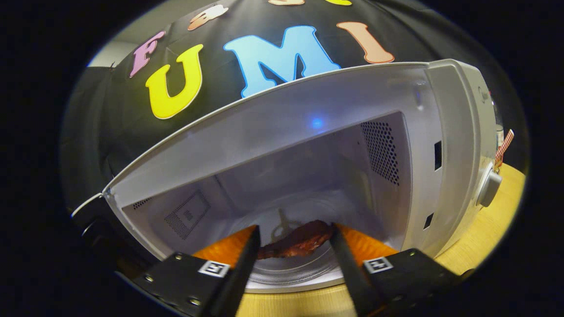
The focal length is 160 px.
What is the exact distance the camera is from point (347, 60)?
1.404 ft

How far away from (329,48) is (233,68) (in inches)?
13.49

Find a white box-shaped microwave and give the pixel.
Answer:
[458,127]

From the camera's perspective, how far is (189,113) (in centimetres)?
46.8

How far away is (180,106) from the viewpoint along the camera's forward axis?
18.21 inches

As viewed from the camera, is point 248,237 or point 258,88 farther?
point 258,88

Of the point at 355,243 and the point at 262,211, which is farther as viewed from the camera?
the point at 262,211

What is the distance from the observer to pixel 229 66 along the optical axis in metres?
0.440

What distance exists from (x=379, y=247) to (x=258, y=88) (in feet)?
1.700

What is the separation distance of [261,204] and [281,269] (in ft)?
0.573

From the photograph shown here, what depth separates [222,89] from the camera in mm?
457

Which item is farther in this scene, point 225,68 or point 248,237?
point 225,68

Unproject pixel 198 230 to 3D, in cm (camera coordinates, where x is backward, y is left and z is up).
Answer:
(-21.1, 13.9, -13.2)

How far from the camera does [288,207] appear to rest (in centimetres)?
28.0

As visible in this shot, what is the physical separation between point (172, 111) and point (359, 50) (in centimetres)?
73.4

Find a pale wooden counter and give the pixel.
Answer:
(495, 215)

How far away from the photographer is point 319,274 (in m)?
0.131

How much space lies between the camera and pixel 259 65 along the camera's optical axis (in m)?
0.442

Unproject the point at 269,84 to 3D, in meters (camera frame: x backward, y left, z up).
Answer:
(-0.456, 0.043, 0.267)
